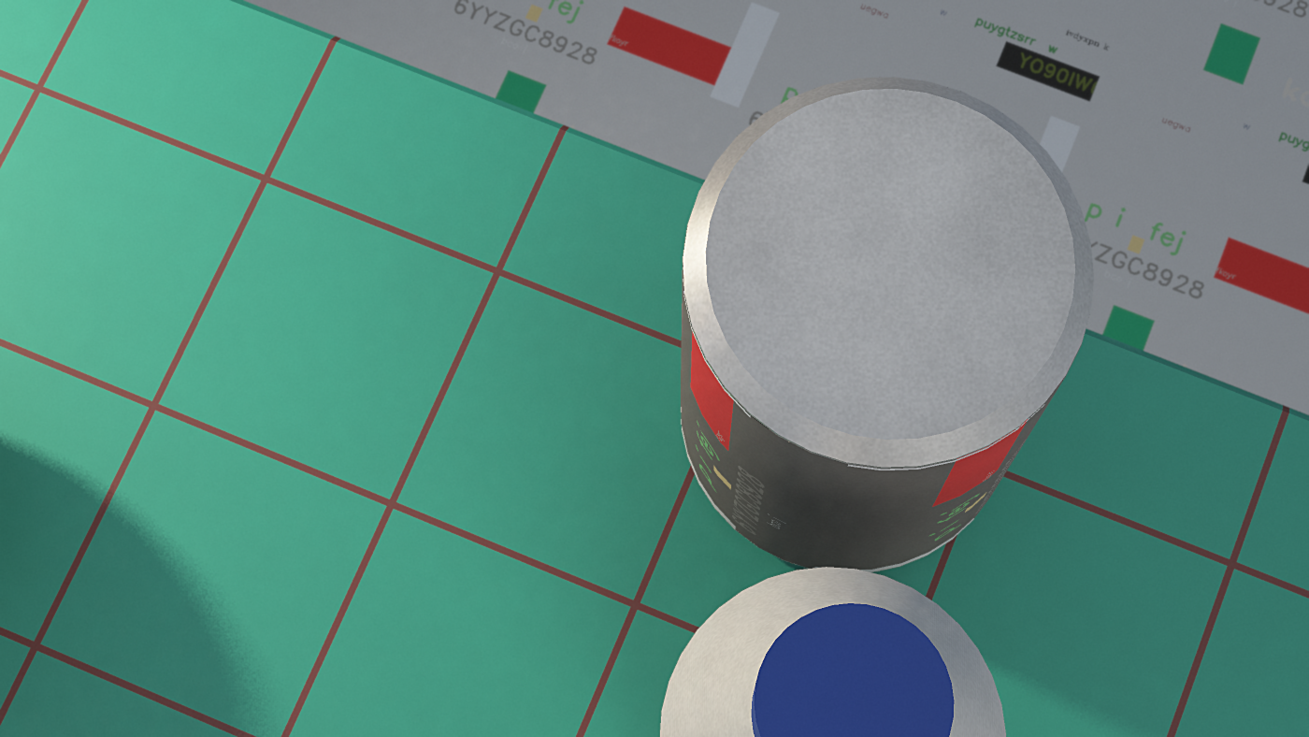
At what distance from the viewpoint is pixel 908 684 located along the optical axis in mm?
342

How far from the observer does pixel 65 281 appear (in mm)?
522

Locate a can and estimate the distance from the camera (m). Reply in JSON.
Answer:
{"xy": [874, 318], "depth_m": 0.403}

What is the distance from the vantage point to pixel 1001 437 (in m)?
0.401

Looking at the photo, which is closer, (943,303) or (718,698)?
(718,698)

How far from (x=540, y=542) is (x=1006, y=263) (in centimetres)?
14.4

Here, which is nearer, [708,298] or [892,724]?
[892,724]

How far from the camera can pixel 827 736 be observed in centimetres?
34.0

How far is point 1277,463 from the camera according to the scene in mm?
508

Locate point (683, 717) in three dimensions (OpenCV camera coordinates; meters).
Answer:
(0.005, 0.058, 0.380)

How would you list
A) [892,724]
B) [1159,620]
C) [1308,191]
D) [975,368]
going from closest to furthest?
[892,724]
[975,368]
[1159,620]
[1308,191]

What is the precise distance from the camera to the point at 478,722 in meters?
0.494

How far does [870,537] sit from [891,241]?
77 millimetres

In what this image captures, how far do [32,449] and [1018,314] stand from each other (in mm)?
233

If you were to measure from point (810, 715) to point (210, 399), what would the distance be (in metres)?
0.217

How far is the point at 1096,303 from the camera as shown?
140.3 centimetres

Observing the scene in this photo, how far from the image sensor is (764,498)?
1.484ft

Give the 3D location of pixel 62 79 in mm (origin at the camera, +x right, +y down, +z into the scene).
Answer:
(-139, -68, 535)
